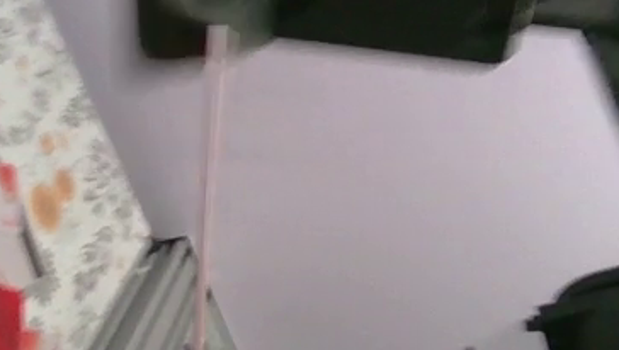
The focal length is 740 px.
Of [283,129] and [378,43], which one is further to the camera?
[283,129]

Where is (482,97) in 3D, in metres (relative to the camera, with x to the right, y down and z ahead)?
(0.155, -0.071, 0.723)

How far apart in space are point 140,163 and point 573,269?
45.4 centimetres

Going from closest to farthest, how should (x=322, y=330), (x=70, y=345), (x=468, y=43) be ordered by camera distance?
(x=468, y=43), (x=70, y=345), (x=322, y=330)

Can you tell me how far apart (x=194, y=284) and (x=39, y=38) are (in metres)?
0.32

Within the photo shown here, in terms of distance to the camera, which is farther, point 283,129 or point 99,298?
point 283,129

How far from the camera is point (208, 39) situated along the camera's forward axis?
0.10 metres

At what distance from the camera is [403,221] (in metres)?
0.78

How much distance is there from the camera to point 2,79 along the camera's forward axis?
55.7 centimetres

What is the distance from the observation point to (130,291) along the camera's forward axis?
0.67m

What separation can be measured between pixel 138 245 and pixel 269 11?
595 mm

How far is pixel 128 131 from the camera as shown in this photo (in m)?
0.75

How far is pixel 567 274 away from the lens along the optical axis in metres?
0.79

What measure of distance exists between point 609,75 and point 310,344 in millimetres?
652

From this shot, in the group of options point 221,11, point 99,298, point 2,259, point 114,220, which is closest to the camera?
point 221,11

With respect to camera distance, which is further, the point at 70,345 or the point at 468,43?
the point at 70,345

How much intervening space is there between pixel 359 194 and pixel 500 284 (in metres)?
0.18

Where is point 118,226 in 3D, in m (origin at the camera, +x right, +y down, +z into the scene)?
(-0.183, 0.049, 0.682)

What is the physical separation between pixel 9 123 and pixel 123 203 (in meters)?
0.18

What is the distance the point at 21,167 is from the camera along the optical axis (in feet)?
1.81

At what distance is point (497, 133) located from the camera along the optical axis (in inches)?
28.94

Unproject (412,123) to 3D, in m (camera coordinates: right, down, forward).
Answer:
(0.094, -0.049, 0.737)

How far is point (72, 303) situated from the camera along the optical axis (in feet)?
1.89
